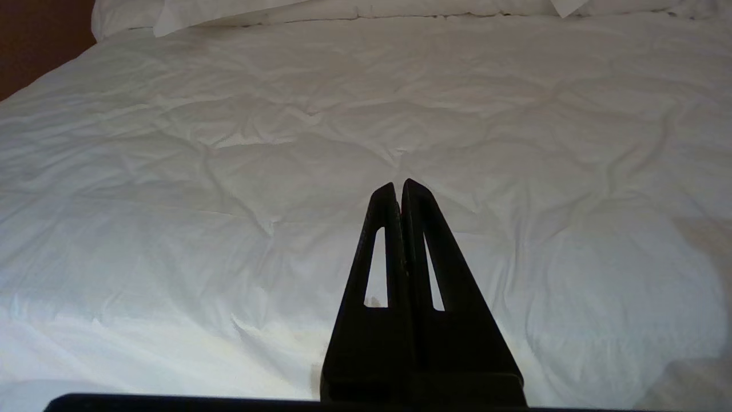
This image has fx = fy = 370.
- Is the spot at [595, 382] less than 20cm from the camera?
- no
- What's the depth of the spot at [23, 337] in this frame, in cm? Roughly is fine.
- ~41cm
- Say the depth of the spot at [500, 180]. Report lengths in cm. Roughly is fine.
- ~52cm
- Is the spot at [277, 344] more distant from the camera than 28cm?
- yes
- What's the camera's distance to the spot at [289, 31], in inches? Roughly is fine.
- ~39in
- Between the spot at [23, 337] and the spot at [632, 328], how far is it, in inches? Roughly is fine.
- ~26in
